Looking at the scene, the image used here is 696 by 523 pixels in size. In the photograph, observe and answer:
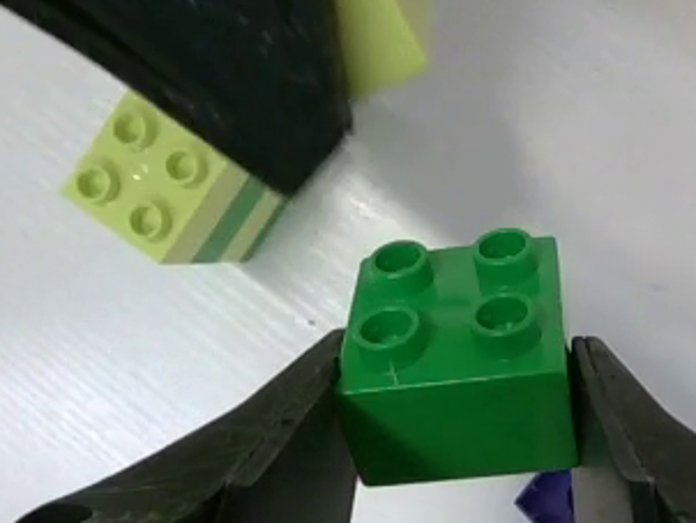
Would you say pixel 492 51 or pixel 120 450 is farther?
pixel 120 450

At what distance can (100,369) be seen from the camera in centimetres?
30.4

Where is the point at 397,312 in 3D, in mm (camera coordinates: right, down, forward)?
(7, 7, 131)

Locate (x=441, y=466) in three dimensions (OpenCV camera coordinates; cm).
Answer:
(1.3, 2.9, 12.9)

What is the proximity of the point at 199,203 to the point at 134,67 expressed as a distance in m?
0.12

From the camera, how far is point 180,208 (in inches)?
8.94

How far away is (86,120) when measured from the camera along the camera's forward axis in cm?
30.4

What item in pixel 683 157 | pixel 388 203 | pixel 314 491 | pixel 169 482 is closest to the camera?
pixel 169 482

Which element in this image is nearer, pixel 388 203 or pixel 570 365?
pixel 570 365

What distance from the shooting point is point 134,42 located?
10.6cm

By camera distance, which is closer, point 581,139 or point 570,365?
point 570,365

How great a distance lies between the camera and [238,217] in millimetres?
255

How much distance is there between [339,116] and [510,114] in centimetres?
17.5

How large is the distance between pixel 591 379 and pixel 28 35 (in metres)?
0.25

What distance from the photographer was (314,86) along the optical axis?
107 mm

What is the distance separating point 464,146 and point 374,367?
0.536 feet

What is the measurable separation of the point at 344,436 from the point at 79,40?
0.06 meters

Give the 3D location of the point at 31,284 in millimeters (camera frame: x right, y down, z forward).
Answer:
(-99, 7, 308)

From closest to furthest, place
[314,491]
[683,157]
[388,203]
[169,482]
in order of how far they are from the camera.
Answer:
1. [169,482]
2. [314,491]
3. [683,157]
4. [388,203]

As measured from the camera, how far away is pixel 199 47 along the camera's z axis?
0.346ft

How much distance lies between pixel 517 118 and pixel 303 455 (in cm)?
18.9

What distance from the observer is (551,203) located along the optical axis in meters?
0.27

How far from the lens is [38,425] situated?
0.31m
